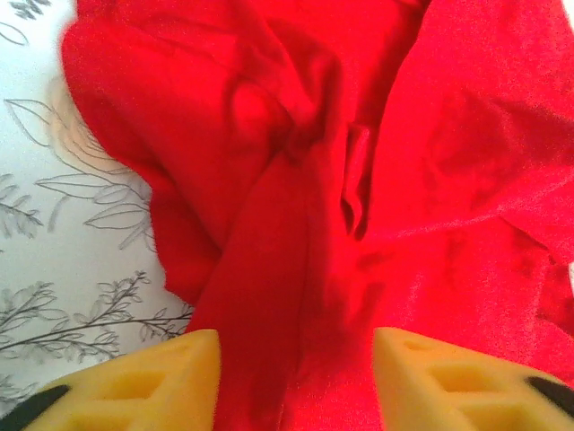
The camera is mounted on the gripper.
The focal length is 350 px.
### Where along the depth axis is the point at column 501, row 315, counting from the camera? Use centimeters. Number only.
13.2

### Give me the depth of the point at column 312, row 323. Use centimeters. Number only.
10.9

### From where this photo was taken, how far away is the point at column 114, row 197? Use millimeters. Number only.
112

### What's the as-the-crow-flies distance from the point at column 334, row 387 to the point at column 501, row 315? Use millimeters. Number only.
74

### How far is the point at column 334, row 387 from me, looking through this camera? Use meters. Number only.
0.106

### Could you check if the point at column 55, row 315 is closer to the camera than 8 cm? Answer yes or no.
No

